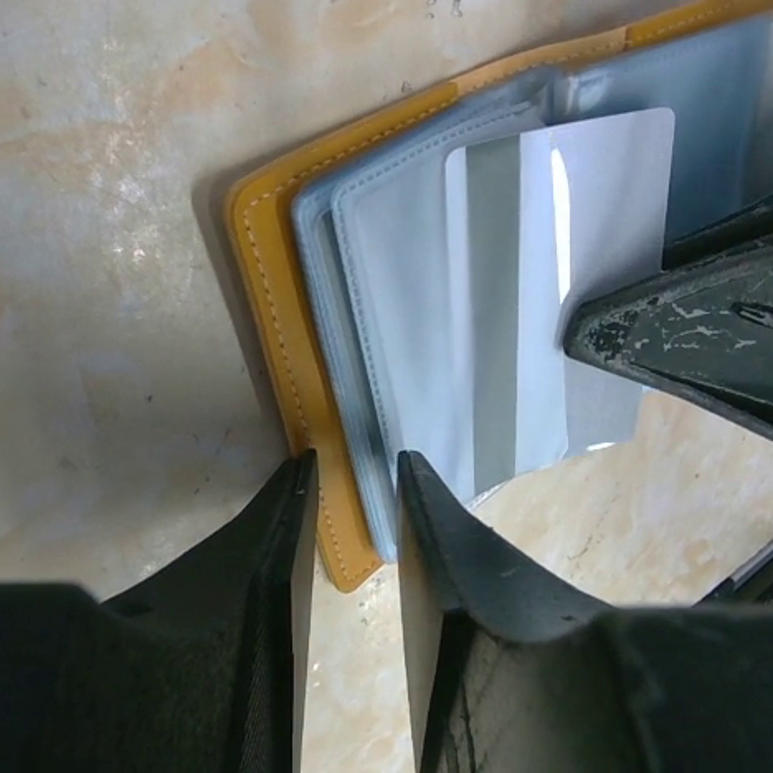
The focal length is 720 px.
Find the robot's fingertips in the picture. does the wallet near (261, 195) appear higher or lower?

higher

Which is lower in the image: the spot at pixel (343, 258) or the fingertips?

the fingertips

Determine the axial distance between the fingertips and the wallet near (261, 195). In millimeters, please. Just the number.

19

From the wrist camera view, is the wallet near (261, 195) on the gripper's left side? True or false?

true

